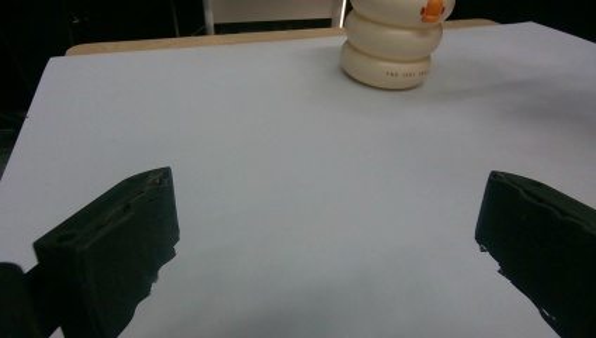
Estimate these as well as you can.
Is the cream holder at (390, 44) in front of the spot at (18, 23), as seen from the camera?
Yes

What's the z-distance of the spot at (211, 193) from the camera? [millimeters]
203 mm

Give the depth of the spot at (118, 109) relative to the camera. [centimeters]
26.9 cm

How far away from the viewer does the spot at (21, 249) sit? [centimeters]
16.3 cm

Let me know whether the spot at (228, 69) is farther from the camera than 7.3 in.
Yes

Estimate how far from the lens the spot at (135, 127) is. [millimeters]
251 mm

